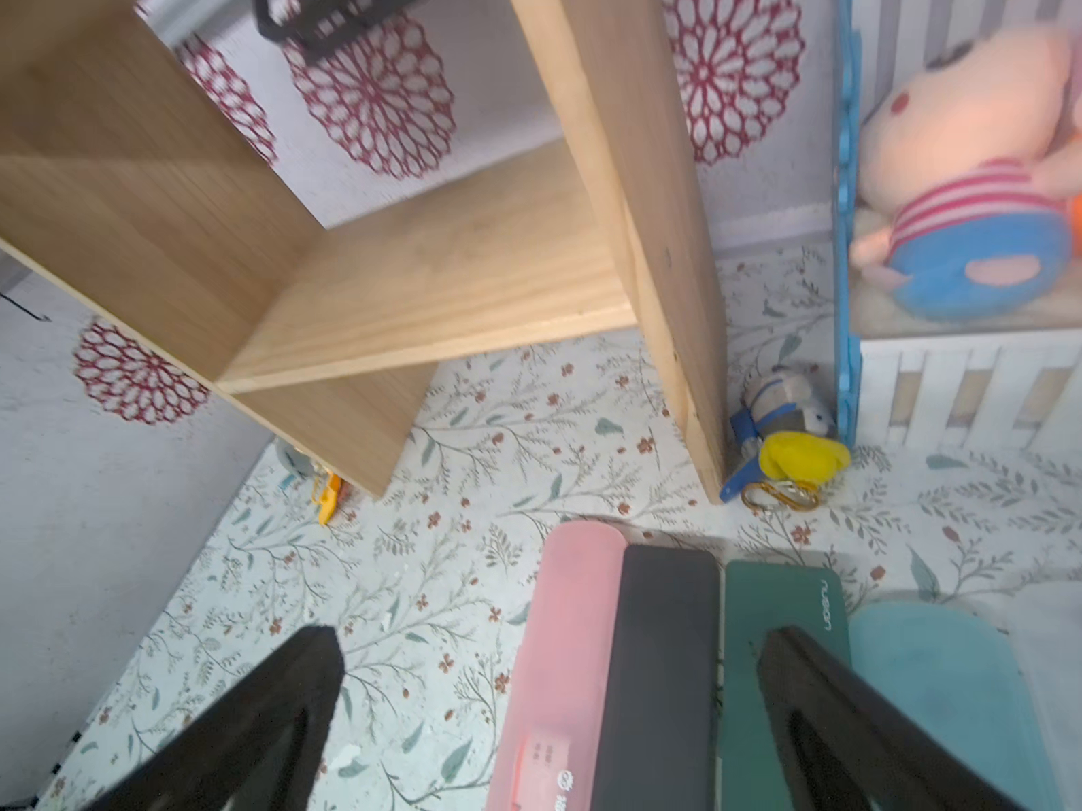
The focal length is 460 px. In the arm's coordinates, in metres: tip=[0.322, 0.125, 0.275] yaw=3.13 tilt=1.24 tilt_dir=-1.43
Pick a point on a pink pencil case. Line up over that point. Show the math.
Pink pencil case: at (562, 662)
Going straight down, the gripper lands at: (729, 774)
Gap right in the image ≈ -0.104 m
Gap up in the image ≈ 0.065 m
Image right, in the arm's axes = (cos(yaw), sin(yaw)) = (cos(3.13), sin(3.13)) = (-1.000, 0.012)
Image up, in the arm's axes = (-sin(yaw), cos(yaw)) = (-0.012, -1.000)
Move = gap right × image right + gap up × image up = -0.104 × (-1.000, 0.012) + 0.065 × (-0.012, -1.000) = (0.103, -0.066) m
Goal = tip + move = (0.322, 0.125) + (0.103, -0.066) = (0.425, 0.059) m
Distance to move = √(0.103² + (-0.066)²) = 0.122 m
Lined up before the move (within 0.02 m)? 0.122 ≥ 0.02, so no
